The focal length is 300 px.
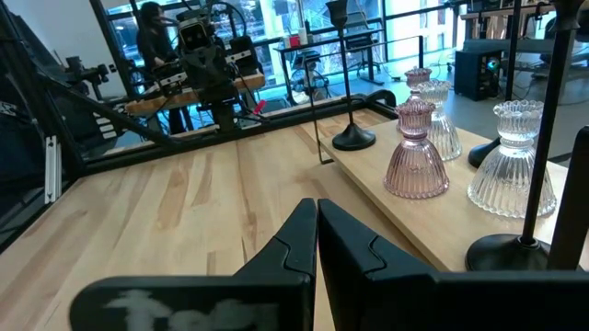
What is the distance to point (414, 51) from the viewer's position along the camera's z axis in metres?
5.026

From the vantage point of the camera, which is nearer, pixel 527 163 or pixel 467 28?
pixel 527 163

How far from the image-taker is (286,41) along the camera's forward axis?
4490mm

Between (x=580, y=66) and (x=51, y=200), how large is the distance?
3949mm

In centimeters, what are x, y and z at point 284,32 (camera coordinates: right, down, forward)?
(-9.7, -196.0, 442.5)

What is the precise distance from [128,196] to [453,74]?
453.2cm

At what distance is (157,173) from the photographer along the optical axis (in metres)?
0.637

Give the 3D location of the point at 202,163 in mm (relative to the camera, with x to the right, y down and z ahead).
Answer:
(-188, -4, 638)

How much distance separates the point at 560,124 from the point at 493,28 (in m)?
1.499

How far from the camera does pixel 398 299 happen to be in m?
0.048

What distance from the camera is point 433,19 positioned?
4688 mm

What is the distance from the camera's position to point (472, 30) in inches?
143.97

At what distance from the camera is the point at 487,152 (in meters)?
0.350

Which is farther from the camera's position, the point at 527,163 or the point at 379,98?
the point at 379,98

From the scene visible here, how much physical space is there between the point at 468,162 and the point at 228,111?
526 mm

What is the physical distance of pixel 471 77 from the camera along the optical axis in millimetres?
3294

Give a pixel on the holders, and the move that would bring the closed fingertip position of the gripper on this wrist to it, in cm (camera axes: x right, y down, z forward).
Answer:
[416, 153], offset (11.9, -3.1, 20.1)

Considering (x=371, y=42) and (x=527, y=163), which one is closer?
(x=527, y=163)
